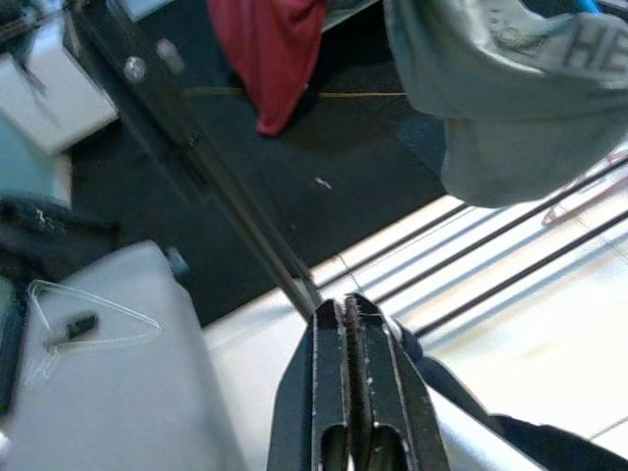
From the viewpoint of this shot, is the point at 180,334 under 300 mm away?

No.

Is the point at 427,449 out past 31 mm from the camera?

Yes.

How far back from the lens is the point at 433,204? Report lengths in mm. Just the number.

1153

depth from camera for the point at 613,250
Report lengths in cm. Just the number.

91.5

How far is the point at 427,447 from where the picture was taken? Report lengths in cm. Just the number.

6.6

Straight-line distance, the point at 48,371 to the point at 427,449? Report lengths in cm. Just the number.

92.4

